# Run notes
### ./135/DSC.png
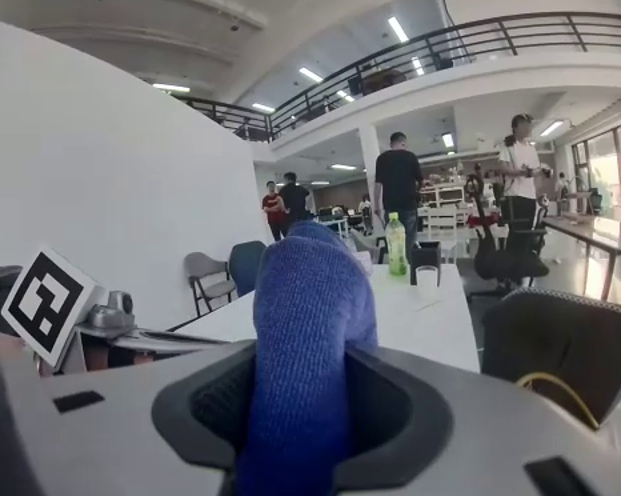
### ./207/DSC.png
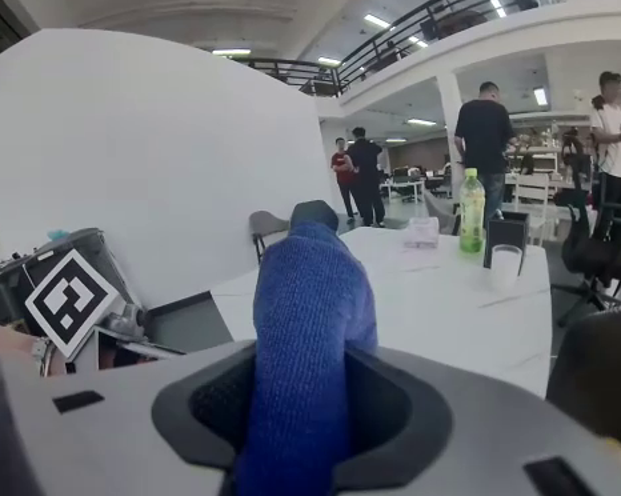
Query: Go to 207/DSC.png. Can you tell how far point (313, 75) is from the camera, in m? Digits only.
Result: 3.94
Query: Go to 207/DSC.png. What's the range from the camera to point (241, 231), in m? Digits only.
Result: 2.02
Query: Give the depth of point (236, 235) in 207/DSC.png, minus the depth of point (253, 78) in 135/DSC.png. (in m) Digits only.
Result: -2.44
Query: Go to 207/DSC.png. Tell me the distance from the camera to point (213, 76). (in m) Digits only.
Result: 1.53
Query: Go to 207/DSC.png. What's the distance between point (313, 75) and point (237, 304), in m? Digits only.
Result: 5.54
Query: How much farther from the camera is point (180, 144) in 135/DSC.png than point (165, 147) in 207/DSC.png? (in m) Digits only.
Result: 0.24
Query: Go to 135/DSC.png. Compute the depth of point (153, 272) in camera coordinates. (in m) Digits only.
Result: 1.56
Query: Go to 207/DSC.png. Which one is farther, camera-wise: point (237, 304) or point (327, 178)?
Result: point (327, 178)
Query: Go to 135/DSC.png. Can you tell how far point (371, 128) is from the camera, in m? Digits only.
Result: 3.06
